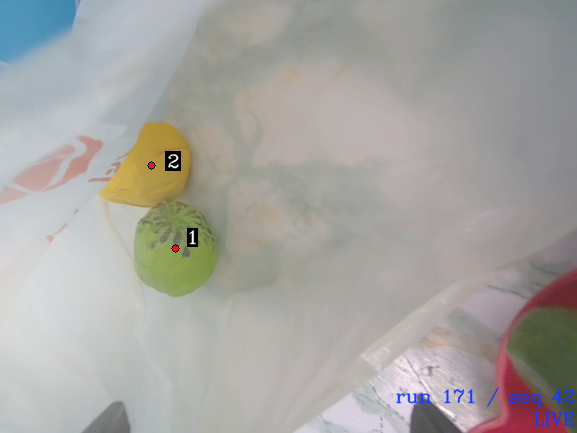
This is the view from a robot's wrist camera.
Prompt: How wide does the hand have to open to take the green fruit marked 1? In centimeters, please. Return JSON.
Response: {"result_cm": 6.3}

